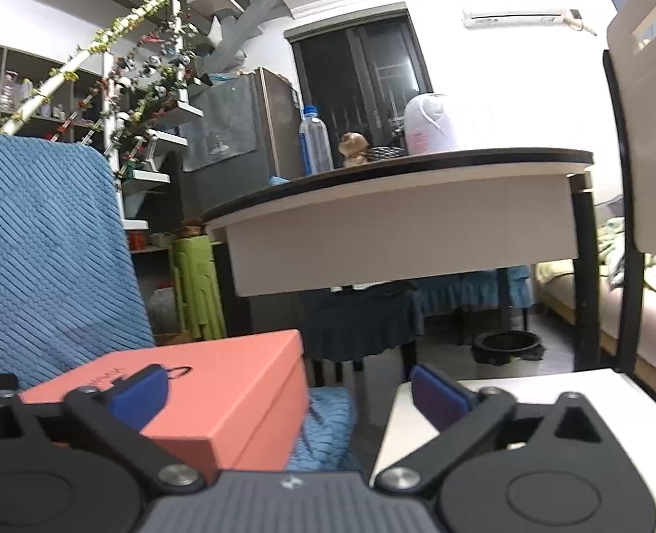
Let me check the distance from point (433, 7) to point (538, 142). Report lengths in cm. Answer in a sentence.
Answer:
The 3D distance between point (433, 7) and point (538, 142) comes to 139.3 cm.
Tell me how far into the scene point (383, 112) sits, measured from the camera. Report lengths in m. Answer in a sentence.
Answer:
The range from the camera to point (383, 112) is 2.844 m.
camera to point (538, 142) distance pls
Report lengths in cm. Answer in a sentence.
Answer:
Relative to the camera, point (538, 142) sits at a depth of 240.1 cm.
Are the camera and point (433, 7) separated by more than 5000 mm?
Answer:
no
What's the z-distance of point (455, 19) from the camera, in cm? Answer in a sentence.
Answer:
The distance between the lens and point (455, 19) is 248.0 cm.
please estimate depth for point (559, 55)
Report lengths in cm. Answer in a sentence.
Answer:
Measured from the camera, point (559, 55) is 219.4 cm away.
